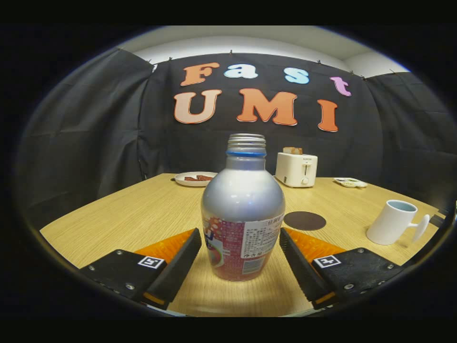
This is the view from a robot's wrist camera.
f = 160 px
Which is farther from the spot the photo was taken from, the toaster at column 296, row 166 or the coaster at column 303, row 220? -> The toaster
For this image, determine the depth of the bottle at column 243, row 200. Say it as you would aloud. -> Four inches
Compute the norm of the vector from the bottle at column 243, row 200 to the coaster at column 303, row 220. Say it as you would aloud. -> Ten inches
